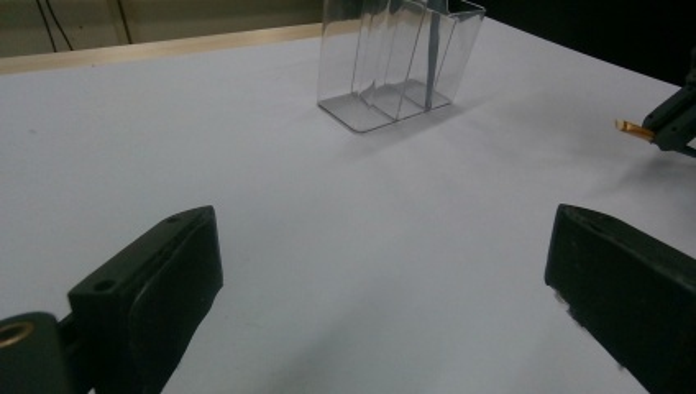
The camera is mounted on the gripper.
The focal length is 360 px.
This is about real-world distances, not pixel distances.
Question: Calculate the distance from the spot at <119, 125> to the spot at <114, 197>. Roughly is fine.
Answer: 77 millimetres

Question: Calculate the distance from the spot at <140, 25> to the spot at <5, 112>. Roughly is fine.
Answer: 1267 millimetres

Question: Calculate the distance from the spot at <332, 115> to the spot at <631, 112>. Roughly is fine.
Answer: 339 millimetres

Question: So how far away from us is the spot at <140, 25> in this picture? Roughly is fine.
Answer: 1259 millimetres

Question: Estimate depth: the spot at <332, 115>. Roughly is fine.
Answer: 297 millimetres

